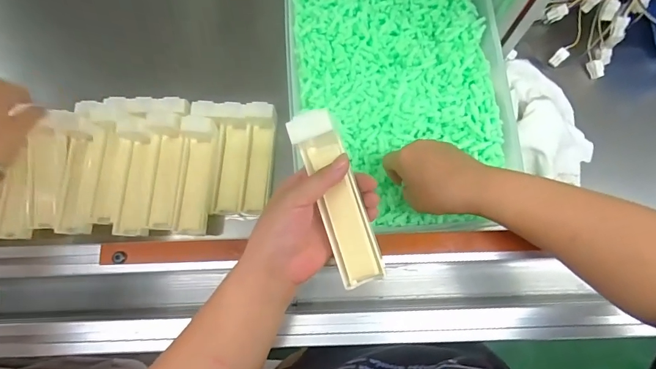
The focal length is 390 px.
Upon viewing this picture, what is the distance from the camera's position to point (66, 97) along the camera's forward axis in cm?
164.3

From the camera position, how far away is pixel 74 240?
0.553 meters

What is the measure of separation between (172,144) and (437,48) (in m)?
0.354

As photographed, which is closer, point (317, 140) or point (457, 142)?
point (317, 140)

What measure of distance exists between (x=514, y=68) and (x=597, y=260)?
32.4cm

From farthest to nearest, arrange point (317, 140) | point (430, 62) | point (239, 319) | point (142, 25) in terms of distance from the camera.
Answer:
point (142, 25) > point (430, 62) > point (317, 140) > point (239, 319)

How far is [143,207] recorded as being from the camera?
0.484 meters

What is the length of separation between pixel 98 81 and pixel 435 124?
1808mm

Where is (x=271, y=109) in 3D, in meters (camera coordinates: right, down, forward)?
(-0.073, -0.096, 0.502)

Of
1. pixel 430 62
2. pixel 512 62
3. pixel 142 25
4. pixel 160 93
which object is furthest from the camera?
pixel 160 93

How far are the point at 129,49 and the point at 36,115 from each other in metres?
1.662

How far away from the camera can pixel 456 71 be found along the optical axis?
46.6cm

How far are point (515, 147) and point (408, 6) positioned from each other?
0.745 feet

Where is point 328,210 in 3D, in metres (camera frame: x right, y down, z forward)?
(0.000, 0.021, 0.322)

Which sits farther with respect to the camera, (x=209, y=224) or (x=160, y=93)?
(x=160, y=93)

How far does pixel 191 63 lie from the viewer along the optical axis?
82.52 inches

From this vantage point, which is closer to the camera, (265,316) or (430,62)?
(265,316)

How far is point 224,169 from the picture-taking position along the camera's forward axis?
0.509m

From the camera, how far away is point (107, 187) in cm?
48.6

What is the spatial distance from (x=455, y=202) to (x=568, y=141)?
0.850 feet

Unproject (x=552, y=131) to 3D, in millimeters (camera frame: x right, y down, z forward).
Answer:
(279, -66, 480)

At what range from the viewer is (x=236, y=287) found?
0.971ft

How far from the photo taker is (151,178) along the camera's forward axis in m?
0.492
